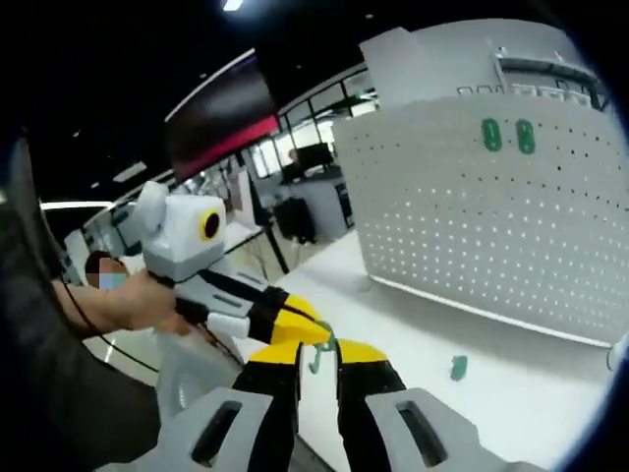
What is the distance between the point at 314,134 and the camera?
14.057 ft

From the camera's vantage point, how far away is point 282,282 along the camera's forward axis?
61.3 centimetres

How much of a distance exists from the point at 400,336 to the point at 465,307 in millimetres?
145

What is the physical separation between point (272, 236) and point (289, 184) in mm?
2058

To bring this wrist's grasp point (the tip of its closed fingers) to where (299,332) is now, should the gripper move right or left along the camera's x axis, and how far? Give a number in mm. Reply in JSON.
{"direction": "left", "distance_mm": 26}

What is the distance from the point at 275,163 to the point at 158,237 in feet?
17.715

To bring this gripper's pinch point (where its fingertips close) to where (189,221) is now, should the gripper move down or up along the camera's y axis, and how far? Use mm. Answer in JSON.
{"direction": "up", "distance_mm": 72}

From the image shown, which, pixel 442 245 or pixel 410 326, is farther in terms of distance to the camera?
pixel 410 326

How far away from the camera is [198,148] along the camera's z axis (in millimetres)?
678

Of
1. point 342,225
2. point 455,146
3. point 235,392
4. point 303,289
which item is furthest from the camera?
point 342,225

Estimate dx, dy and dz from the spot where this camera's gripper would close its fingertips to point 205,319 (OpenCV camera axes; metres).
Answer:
(-0.098, 0.003, 0.008)

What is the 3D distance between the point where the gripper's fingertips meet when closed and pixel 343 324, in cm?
30.3

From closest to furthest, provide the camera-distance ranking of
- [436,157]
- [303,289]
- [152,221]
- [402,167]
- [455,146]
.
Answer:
1. [152,221]
2. [455,146]
3. [436,157]
4. [402,167]
5. [303,289]

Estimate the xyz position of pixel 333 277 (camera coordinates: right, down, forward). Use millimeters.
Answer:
(42, 94, 564)

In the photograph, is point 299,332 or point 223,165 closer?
point 299,332

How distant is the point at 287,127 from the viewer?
4.664 m

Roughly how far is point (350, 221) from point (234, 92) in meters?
2.307

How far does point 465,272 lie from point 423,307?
0.118m

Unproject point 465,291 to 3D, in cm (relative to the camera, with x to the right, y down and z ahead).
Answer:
(27.2, 8.9, 31.0)

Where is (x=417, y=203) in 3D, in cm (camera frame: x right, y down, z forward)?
(16.6, -6.8, 31.8)

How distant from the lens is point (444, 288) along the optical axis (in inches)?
13.68

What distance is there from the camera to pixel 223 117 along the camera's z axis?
23.11 inches

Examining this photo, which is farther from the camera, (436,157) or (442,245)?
(442,245)

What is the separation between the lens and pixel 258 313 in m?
0.150

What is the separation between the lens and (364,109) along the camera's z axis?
3.135 metres

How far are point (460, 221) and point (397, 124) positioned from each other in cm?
18.0

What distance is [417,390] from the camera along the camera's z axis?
0.052 meters
